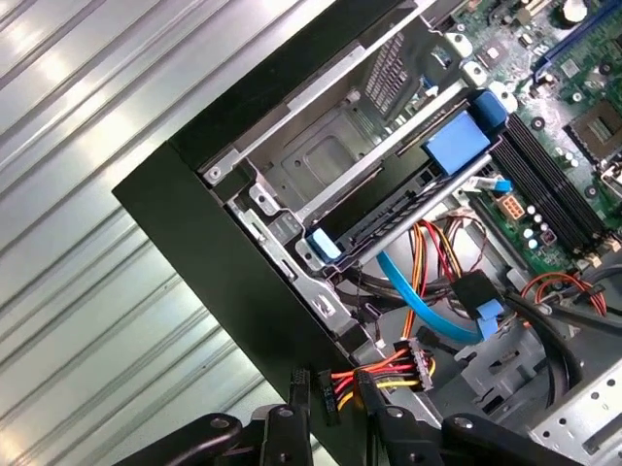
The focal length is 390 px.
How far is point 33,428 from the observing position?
13.88 inches

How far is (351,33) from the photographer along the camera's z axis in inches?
6.76

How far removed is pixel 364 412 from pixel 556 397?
0.163 metres

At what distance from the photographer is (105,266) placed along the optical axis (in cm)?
35.1

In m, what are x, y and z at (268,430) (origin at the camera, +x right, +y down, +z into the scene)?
(-0.011, 0.050, 0.098)

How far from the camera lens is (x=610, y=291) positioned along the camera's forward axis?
34.0 centimetres

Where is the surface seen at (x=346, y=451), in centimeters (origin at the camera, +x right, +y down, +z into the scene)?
(1.6, 9.8, 17.5)

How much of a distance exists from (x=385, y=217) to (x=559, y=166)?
228 mm

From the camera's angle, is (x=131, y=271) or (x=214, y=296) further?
(x=131, y=271)

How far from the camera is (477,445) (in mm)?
97

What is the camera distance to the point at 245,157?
179 mm

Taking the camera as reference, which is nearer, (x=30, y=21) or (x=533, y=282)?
(x=533, y=282)

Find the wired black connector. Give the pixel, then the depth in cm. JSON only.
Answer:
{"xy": [330, 387], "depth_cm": 16.9}

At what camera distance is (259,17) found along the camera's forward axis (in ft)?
1.130

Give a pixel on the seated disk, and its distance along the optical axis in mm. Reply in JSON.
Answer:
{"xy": [389, 208], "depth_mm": 194}

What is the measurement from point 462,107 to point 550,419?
0.526 ft

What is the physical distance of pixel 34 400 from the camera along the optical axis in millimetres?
352

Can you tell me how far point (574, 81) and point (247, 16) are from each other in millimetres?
292

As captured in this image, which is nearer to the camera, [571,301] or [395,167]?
[395,167]
